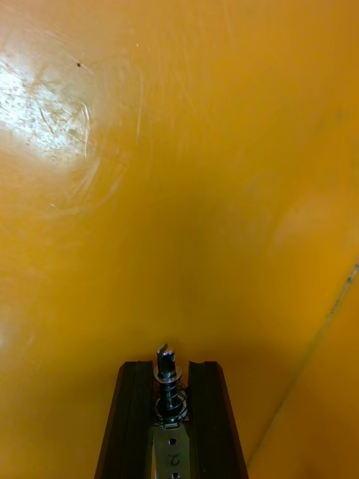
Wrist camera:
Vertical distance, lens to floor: 3.7in.
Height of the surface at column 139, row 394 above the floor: 0.8in.
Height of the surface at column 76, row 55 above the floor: 0.0in.
